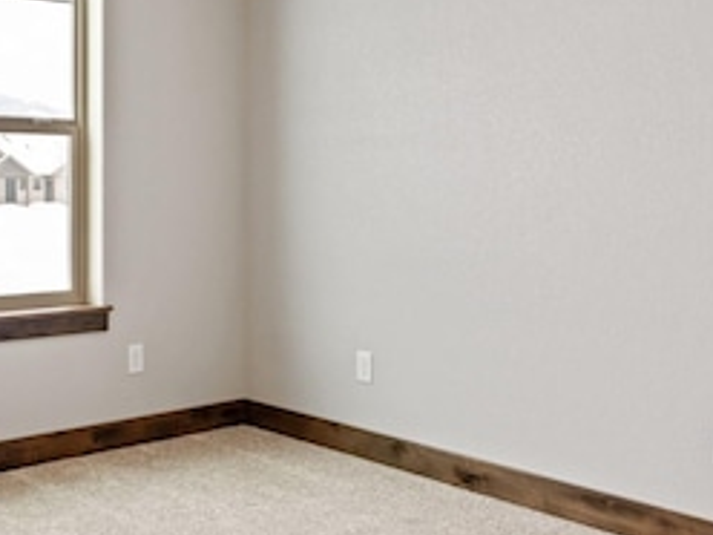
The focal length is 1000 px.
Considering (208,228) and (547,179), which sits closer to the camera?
(547,179)

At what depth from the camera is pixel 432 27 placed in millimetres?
3831

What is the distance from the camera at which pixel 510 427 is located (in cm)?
370

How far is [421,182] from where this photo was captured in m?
3.91

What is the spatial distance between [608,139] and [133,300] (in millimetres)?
1958

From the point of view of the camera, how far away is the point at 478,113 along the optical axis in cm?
372

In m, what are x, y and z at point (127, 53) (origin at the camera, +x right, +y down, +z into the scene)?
(-0.95, -0.90, 4.05)

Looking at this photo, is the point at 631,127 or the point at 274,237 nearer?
the point at 631,127

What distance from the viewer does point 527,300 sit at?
363 centimetres

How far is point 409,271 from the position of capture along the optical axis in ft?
13.0

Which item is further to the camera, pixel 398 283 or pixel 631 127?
pixel 398 283

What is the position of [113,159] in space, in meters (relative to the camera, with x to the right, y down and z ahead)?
(-1.00, -0.45, 4.03)

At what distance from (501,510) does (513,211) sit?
101 centimetres

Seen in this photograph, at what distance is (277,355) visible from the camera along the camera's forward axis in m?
4.51

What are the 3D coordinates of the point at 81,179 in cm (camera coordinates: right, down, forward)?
(-114, -36, 403)

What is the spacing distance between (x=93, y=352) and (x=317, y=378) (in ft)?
3.16

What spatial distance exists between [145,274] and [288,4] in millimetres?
1336

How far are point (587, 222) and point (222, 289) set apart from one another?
1.72m

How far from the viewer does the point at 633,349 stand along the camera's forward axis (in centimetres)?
339

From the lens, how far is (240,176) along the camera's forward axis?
180 inches

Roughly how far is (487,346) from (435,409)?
34cm
